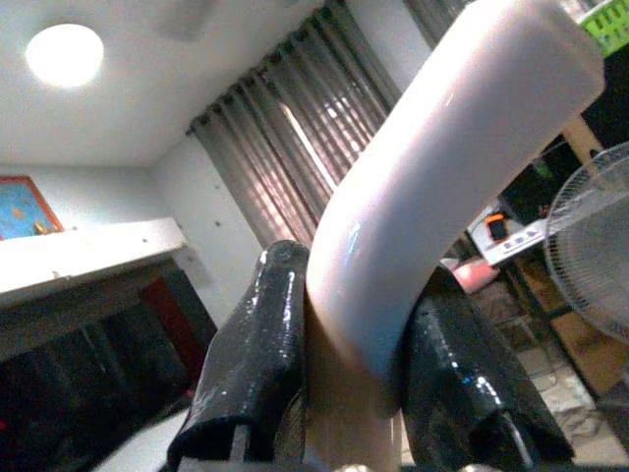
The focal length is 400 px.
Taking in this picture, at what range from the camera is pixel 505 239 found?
132.5 centimetres

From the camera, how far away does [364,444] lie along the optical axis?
74 mm

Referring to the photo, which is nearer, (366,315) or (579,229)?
(366,315)

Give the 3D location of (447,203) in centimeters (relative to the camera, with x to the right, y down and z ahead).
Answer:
(2.1, -0.4, 6.5)

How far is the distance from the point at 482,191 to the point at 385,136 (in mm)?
19

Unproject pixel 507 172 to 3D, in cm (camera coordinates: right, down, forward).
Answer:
(3.1, -0.9, 6.5)

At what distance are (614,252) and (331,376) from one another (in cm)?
100.1

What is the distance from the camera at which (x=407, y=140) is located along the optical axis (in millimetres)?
64

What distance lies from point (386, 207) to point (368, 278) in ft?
0.04

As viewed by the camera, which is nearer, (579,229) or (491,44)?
(491,44)

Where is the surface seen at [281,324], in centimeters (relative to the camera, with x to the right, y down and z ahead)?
(-0.6, 1.5, 6.3)

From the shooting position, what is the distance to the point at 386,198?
6.6 cm

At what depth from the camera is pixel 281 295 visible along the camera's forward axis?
0.07 metres

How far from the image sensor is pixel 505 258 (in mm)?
1212

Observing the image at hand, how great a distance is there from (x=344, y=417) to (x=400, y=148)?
4.8 centimetres

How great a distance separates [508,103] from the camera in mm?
62

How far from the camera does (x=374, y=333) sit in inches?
2.73

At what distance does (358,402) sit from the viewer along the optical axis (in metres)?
0.07

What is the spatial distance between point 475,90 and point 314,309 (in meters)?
0.04

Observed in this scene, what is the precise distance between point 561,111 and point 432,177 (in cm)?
2.3
